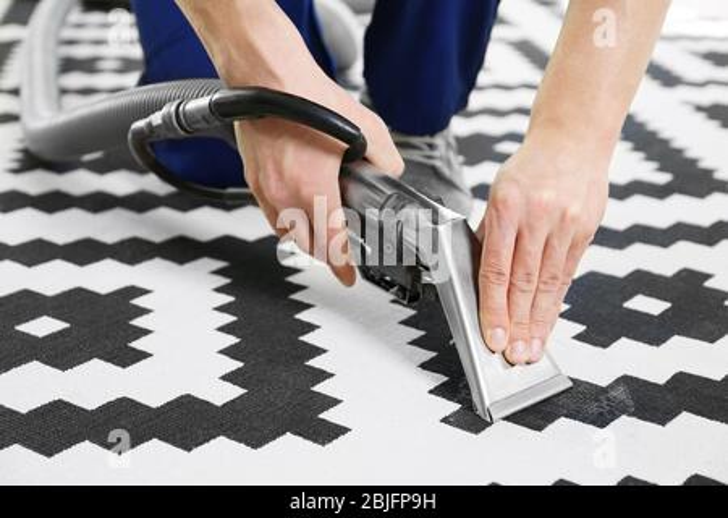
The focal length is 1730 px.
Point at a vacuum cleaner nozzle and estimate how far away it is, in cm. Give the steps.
Pixel: (448, 282)
Opposite edges: (358, 162), (529, 405)
Apparent size = sqrt((529 - 358)**2 + (405 - 162)**2) = 297 px
Actual size ~ 22.0 cm
Distance = focal length * actual size / apparent size = 1730 * 22.0 / 297 = 128.1 cm
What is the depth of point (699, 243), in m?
1.59
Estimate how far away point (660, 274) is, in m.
1.52
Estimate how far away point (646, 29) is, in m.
1.29
